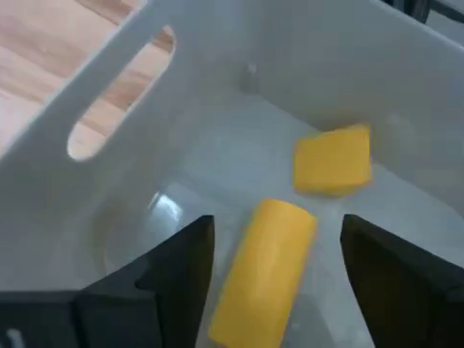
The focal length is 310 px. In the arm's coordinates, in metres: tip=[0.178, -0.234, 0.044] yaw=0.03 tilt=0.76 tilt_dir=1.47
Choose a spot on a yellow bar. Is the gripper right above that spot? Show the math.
Yellow bar: at (264, 255)
Spot straight below the gripper: (272, 237)
Error right in the picture ≈ -0.003 m
Error up in the picture ≈ -0.007 m
Picture right, in the arm's axes = (cos(yaw), sin(yaw)) = (cos(0.03), sin(0.03)) = (1.000, 0.030)
Picture up, in the arm's axes = (-sin(yaw), cos(yaw)) = (-0.030, 1.000)
Move = error right × picture right + error up × picture up = -0.003 × (1.000, 0.030) + (-0.007) × (-0.030, 1.000) = (-0.003, -0.007) m
Goal = tip + move = (0.178, -0.234) + (-0.003, -0.007) = (0.175, -0.241) m
Length of the move = √((-0.003)² + (-0.007)²) = 0.008 m
Lined up (within 0.02 m)? 0.008 < 0.02, so yes
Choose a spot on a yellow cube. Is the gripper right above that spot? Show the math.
Yellow cube: at (332, 159)
Spot straight below the gripper: (272, 237)
Error right in the picture ≈ 0.034 m
Error up in the picture ≈ 0.043 m
Picture right, in the arm's axes = (cos(yaw), sin(yaw)) = (cos(0.03), sin(0.03)) = (1.000, 0.030)
Picture up, in the arm's axes = (-sin(yaw), cos(yaw)) = (-0.030, 1.000)
Move = error right × picture right + error up × picture up = 0.034 × (1.000, 0.030) + 0.043 × (-0.030, 1.000) = (0.033, 0.044) m
Goal = tip + move = (0.178, -0.234) + (0.033, 0.044) = (0.211, -0.190) m
Length of the move = √(0.033² + 0.044²) = 0.055 m
Lined up (within 0.02 m)? 0.055 ≥ 0.02, so no
